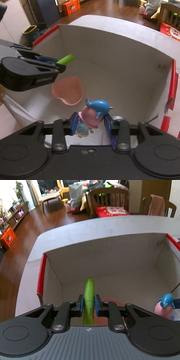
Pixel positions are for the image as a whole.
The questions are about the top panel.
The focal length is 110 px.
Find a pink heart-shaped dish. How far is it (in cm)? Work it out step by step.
Location: (68, 90)
Edges: (54, 97), (82, 86)
Size in the image = sqrt((82 - 54)^2 + (97 - 86)^2) = 30 px
Physical size: about 6.7 cm
Distance = focal length * physical size / size in the image = 110 * 6.7 / 30 = 24.6 cm
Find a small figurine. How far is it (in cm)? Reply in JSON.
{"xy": [94, 115], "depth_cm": 12.8}
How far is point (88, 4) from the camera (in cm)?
236.1
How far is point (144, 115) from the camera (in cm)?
21.4
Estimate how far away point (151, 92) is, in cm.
23.8
